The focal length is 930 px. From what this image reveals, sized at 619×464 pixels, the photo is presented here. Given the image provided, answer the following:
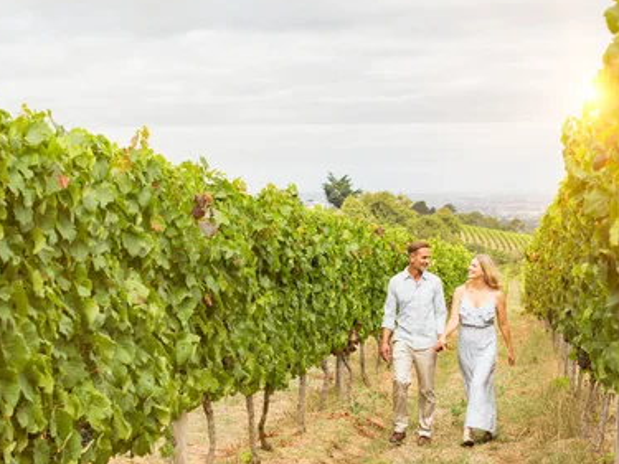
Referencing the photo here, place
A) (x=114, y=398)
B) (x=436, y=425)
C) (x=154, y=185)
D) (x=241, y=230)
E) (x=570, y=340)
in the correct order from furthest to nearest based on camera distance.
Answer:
(x=436, y=425)
(x=570, y=340)
(x=241, y=230)
(x=154, y=185)
(x=114, y=398)

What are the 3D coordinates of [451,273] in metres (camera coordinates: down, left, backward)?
(1.31, -4.50, -29.62)

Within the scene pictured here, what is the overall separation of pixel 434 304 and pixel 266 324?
245 cm

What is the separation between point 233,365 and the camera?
7679 mm

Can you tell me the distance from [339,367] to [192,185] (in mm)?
7544

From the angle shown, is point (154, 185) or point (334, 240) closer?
point (154, 185)

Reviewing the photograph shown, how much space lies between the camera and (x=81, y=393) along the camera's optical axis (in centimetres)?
492

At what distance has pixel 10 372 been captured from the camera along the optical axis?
13.0ft

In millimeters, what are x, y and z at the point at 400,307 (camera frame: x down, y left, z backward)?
(857, -1023, -10511)

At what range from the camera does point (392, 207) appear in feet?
218

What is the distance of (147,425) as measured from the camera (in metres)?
5.72

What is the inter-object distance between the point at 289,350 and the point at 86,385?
4594 millimetres

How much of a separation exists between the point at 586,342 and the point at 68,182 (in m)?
4.74

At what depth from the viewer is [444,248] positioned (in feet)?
101

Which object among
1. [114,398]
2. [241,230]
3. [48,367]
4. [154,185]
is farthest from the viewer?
[241,230]

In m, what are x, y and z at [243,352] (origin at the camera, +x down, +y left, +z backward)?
(1.00, 0.55, -7.73)

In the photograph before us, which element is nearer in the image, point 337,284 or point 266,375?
point 266,375

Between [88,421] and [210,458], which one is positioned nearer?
[88,421]

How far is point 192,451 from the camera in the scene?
1013 cm

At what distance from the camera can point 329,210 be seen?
44.8ft

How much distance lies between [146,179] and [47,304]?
6.05 ft

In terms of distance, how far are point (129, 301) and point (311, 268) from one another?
212 inches

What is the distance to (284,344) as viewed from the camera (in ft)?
31.1
